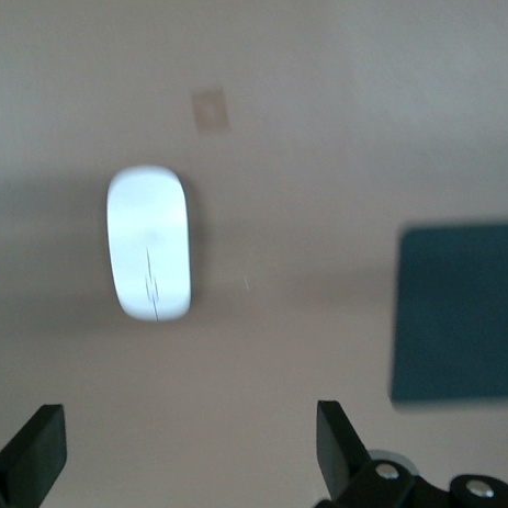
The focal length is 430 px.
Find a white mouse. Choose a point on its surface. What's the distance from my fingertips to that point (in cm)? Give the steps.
Where the fingertips would meet: pixel (192, 410), depth ≈ 16.4 cm
White mouse: pixel (146, 203), depth ≈ 31.5 cm
Ahead = object depth - fingertip depth = 31.5 - 16.4 = 15.1 cm
Right of the fingertips ≈ -4.4 cm
Down from the fingertips ≈ -9.6 cm
Distance = sqrt(ahead^2 + right^2 + down^2) = sqrt(15.1^2 + (-4.4)^2 + (-9.6)^2) = 18.4 cm
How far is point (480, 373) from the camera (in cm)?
36.6
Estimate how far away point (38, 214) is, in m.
0.329
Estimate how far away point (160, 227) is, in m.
0.317
